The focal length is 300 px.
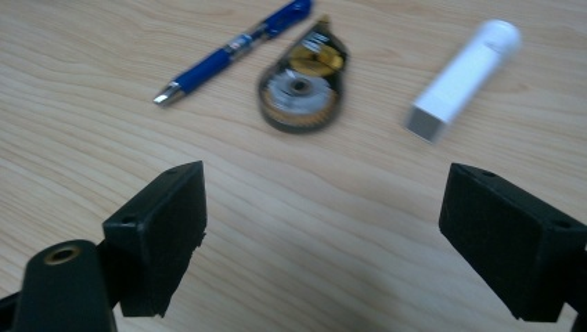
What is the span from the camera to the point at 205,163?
157mm

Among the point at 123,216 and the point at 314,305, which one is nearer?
the point at 123,216

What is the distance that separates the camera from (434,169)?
154 millimetres

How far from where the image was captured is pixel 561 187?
0.147 metres

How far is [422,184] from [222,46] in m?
0.160

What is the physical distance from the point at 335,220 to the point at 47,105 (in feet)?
0.605

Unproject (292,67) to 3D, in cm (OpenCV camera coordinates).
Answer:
(0.0, -5.7, 17.5)

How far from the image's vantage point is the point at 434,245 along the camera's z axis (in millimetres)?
132

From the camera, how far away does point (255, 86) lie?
0.617 ft

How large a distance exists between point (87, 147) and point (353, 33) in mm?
186

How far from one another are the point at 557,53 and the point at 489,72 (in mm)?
84

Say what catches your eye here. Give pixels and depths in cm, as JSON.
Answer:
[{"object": "pen", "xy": [231, 46], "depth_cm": 19.4}]

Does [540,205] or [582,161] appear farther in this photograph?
[582,161]

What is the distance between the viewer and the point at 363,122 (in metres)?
0.171

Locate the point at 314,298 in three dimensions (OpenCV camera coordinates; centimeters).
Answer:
(0.9, 5.3, 12.1)

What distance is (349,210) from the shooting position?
0.141 meters

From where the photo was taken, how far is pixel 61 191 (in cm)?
14.9

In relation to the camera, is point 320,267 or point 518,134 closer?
point 320,267
